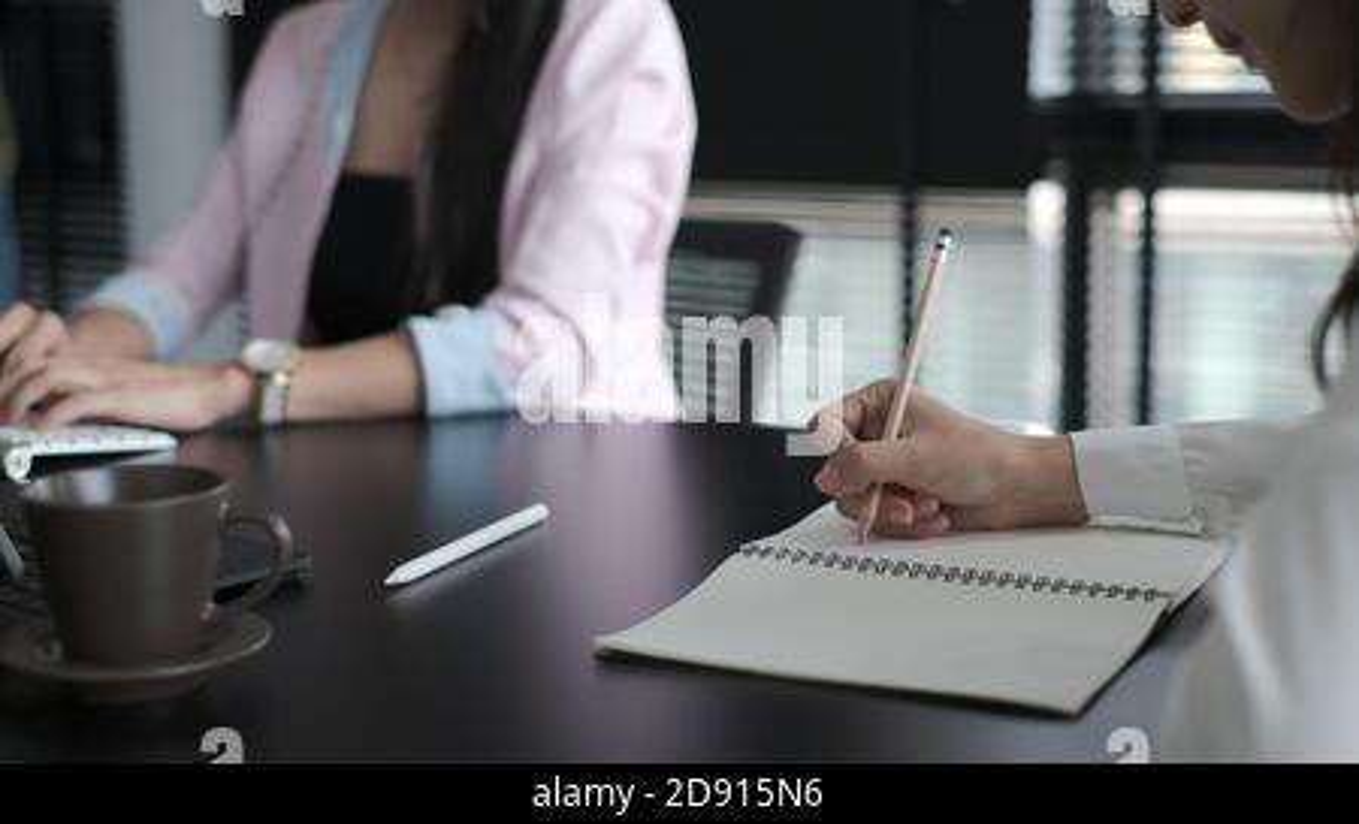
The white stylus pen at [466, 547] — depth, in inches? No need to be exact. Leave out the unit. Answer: 57
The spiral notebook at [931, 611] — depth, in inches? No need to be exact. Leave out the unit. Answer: 52
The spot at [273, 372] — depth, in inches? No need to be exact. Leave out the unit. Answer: 73
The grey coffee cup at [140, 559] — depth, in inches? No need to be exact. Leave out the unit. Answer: 47
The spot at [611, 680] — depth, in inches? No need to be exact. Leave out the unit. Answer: 49
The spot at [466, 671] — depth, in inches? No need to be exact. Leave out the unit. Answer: 49
